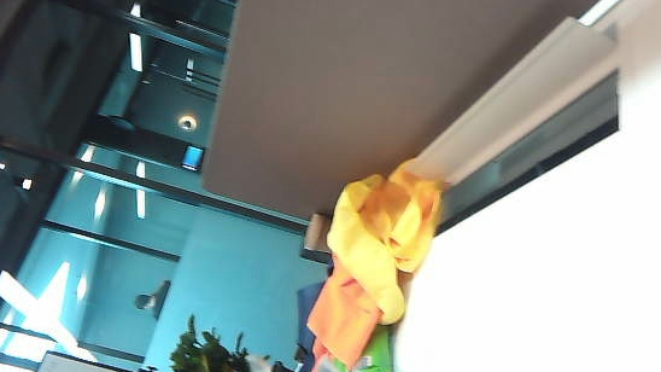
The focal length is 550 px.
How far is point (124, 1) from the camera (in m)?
4.595
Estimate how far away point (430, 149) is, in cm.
71.2
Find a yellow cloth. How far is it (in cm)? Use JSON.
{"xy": [384, 220], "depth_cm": 80.9}
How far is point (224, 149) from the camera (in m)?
0.898
